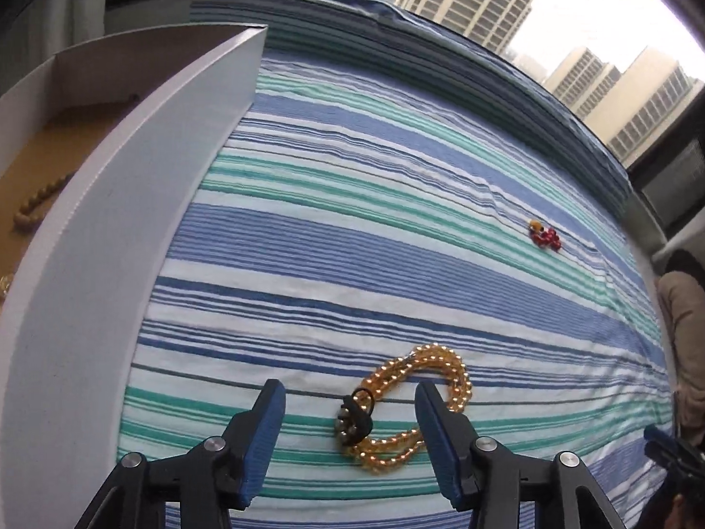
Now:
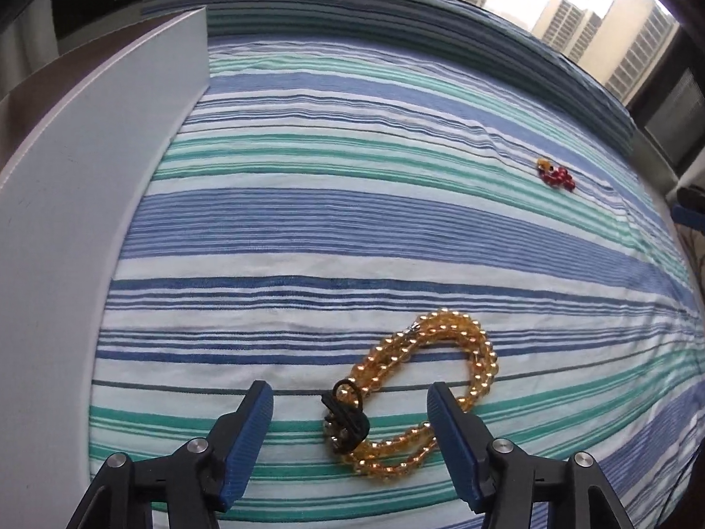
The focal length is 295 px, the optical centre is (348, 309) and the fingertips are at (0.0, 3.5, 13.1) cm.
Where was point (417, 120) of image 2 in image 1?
[433, 173]
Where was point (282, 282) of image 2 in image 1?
[313, 305]
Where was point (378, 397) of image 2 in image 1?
[379, 405]
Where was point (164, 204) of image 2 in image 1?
[210, 214]
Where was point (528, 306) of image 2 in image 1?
[501, 349]
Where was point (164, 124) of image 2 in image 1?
[214, 136]
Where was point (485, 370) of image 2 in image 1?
[461, 394]
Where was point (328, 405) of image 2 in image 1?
[347, 407]
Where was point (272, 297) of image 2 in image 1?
[304, 316]
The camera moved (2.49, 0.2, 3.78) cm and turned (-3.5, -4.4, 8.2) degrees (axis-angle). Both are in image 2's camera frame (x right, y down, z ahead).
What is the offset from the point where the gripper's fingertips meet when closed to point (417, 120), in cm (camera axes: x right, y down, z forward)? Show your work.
In image 1: (433, 173)
Lens distortion: too large to triangulate
Depth ≈ 24.1 cm
Right of the camera ≈ 6.8 cm
Down from the camera ≈ -18.6 cm
Offset = (right, down, depth) - fingertips = (6.8, -18.6, 24.1) - (0.0, 3.5, 13.1) = (6.8, -22.1, 11.0) cm
Between the fingers? no
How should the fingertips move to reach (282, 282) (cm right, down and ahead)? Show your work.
In image 1: (313, 305)
Lens distortion: small
Corrected for the turn = (313, 305) rotated by (3.5, 4.4, -8.2) degrees = (334, 290)
Disparity in x = 334 - 282 = 52 px
Pixels from centre = 334 - 348 = -14 px
Depth = (focal length × move right - pixels from centre × move ahead) / disparity = (295 × 2.49 - (-14) × 3.78) / 52 = (734.55 - (-52.92)) / 52 = 787.47 / 52 = 15.1 cm
Right of the camera = (x - centre x) × depth / focal length = (282 - 348) × 15.1 / 295 = -3.4 cm
Down from the camera = (y - centre y) × depth / focal length = (282 - 309) × 15.1 / 295 = -1.4 cm
Offset = (right, down, depth) - fingertips = (-3.4, -1.4, 15.1) - (0.0, 3.5, 13.1) = (-3.4, -4.9, 2.0) cm
Between the fingers? no
